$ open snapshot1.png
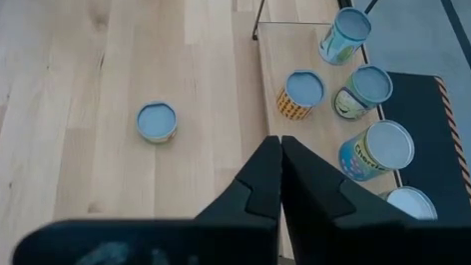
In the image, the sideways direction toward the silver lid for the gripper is right.
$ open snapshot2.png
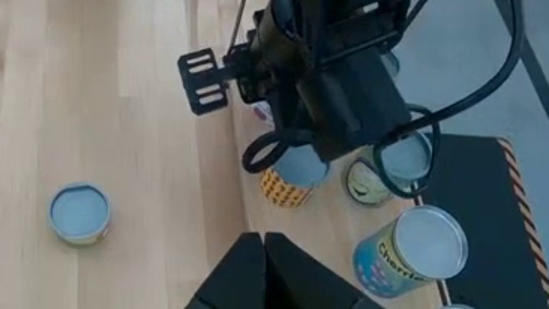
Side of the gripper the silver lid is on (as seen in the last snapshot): right
